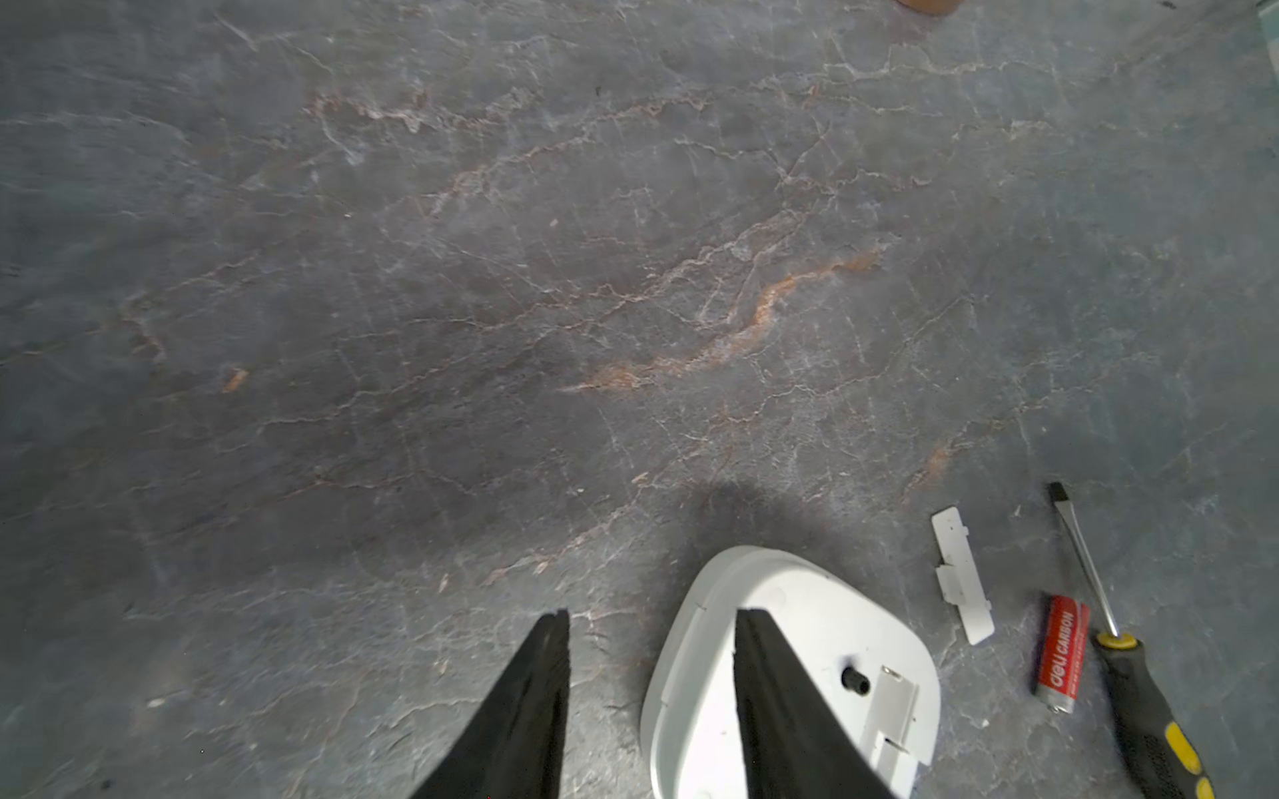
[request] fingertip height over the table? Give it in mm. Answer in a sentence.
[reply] The drop is 76 mm.
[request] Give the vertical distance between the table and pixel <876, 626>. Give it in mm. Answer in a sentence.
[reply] It's 37 mm up.
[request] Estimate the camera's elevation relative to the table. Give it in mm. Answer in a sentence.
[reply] It's 174 mm up.
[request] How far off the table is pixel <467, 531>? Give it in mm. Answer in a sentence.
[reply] Its height is 0 mm.
